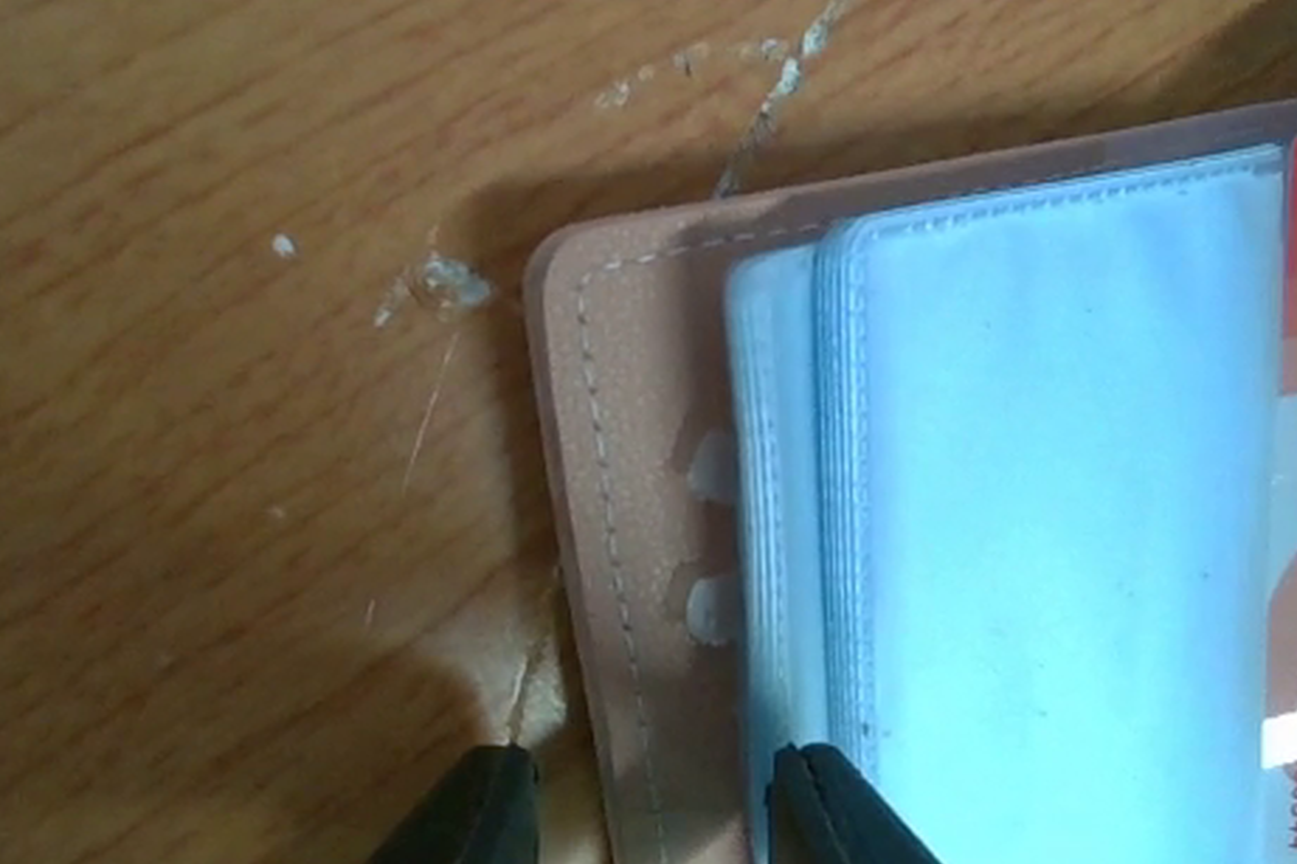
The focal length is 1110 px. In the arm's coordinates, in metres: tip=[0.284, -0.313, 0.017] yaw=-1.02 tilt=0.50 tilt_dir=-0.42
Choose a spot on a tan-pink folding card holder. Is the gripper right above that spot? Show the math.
Tan-pink folding card holder: at (625, 294)
Spot straight below the gripper: (624, 787)
Offset right in the image: about 0.000 m
Offset up in the image: about 0.044 m
Image right, in the arm's axes = (cos(yaw), sin(yaw)) = (cos(-1.02), sin(-1.02)) = (0.523, -0.852)
Image up, in the arm's axes = (-sin(yaw), cos(yaw)) = (0.852, 0.523)
Move = offset right * image right + offset up * image up = 0.000 * (0.523, -0.852) + 0.044 * (0.852, 0.523) = (0.037, 0.023) m
Goal = tip + move = (0.284, -0.313) + (0.037, 0.023) = (0.321, -0.290) m
Length of the move = sqrt(0.037^2 + 0.023^2) = 0.044 m
Lined up (within 0.02 m)? 0.044 >= 0.02, so no
